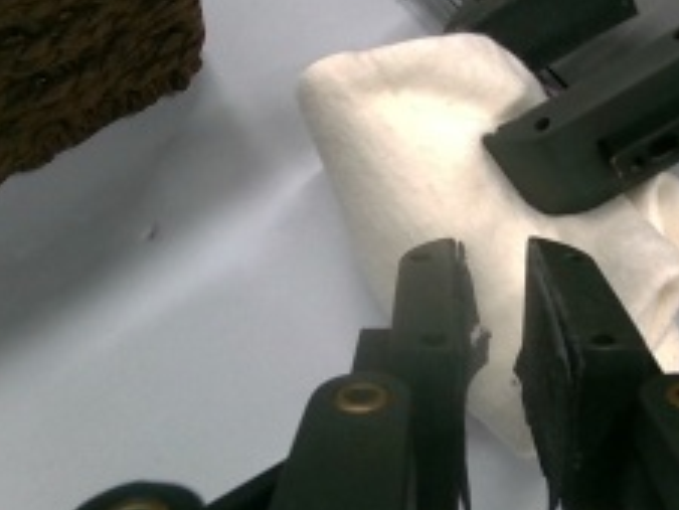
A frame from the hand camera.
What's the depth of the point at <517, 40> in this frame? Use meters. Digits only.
0.140
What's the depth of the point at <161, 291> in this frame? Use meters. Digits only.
0.138
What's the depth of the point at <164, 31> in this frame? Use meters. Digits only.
0.137
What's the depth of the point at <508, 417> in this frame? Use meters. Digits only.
0.105
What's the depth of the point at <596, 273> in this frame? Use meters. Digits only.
0.082
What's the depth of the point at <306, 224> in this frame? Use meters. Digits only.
0.146
